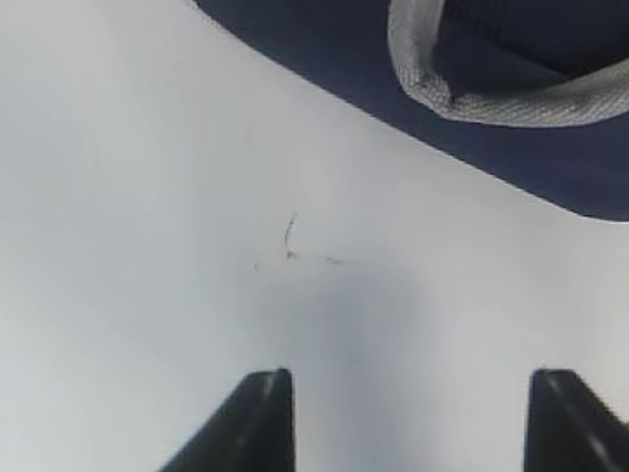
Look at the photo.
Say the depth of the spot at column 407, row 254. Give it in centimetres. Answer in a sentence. Seen from the camera, the spot at column 407, row 254 lies at a depth of 41.2 cm.
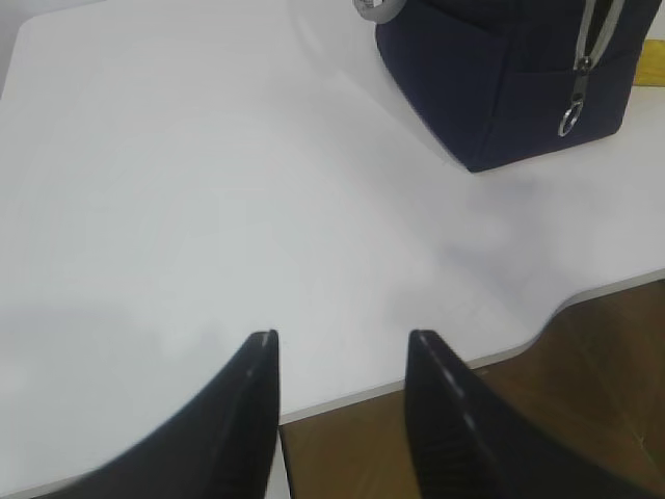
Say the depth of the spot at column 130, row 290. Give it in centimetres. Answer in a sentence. Seen from the camera, the spot at column 130, row 290 lies at a depth of 40.6 cm.
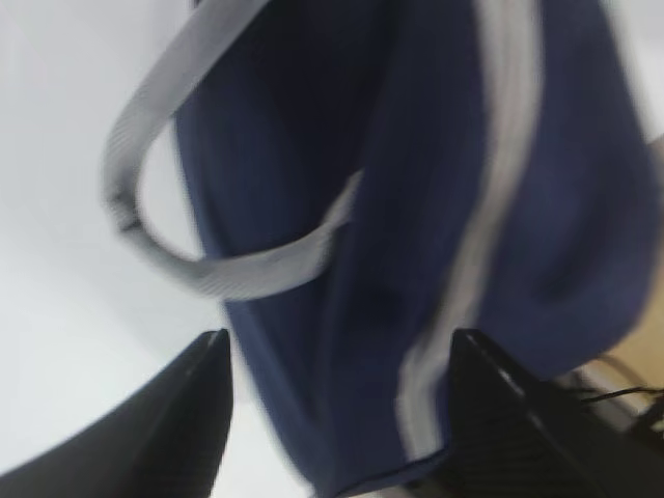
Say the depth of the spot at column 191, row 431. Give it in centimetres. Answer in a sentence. Seen from the camera, the spot at column 191, row 431 lies at a depth of 9.1 cm.
